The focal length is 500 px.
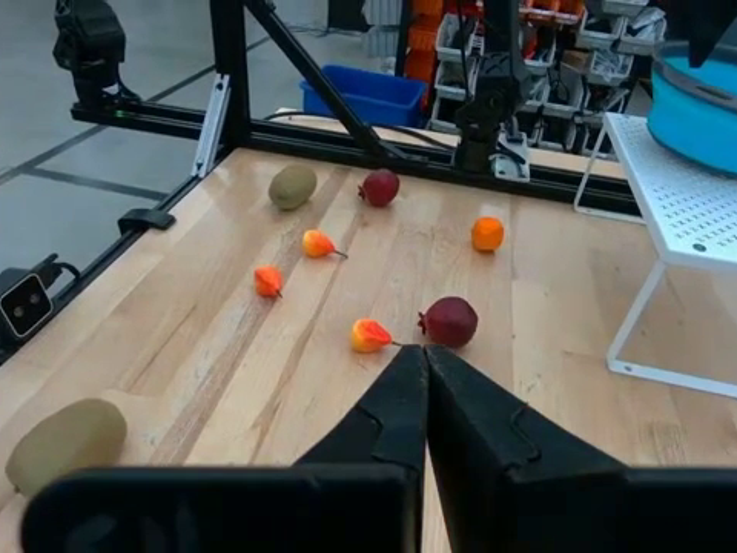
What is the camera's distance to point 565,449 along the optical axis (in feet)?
0.200

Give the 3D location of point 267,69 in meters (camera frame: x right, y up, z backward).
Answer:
(-0.668, 1.372, -3.303)

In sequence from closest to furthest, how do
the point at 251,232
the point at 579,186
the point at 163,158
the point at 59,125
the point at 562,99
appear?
1. the point at 251,232
2. the point at 579,186
3. the point at 562,99
4. the point at 163,158
5. the point at 59,125

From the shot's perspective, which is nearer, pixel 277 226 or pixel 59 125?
pixel 277 226

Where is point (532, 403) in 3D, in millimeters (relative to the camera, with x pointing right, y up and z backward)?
(138, -107, -418)

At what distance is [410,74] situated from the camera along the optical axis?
2.625 metres

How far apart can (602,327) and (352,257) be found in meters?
0.272

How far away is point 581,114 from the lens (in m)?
2.086

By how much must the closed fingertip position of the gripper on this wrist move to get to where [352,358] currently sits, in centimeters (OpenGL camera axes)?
(-2.6, -5.4, -33.2)

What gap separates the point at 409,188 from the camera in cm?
70.0

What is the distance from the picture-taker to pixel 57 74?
3.302 meters

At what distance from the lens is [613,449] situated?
15.22 inches

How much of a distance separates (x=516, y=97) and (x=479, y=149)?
86 mm

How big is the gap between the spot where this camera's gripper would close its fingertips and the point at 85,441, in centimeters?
29.7

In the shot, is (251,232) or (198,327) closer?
(198,327)

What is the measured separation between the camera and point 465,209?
66.5 cm

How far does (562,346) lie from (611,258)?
7.49 inches

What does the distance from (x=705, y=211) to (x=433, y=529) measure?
34.7cm

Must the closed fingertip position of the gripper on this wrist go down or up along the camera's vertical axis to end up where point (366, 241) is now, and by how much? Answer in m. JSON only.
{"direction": "up", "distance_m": 0.060}

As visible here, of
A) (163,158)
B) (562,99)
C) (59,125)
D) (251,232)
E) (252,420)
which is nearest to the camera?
(252,420)

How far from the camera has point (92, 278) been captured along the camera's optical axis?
49.6cm

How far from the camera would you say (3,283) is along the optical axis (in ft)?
1.339

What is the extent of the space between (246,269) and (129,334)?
13.3 cm

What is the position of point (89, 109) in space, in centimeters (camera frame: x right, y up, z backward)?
(-44.0, 26.3, -78.4)

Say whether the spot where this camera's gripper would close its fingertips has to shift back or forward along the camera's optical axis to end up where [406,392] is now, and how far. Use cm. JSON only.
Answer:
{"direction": "back", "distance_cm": 2.9}

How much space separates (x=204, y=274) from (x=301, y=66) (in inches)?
12.96
